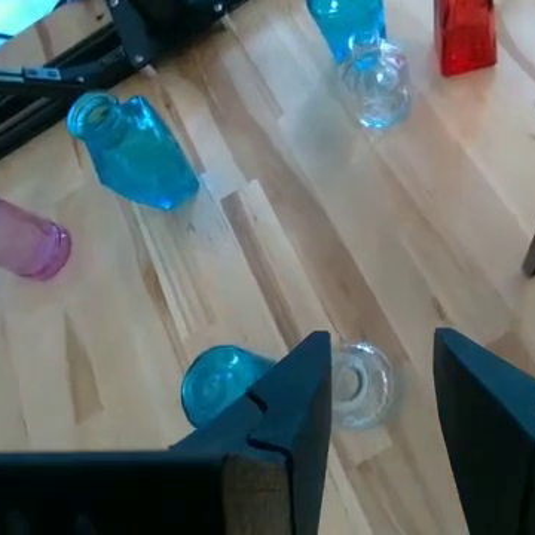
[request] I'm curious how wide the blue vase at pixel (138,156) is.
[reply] approximately 7.1 cm
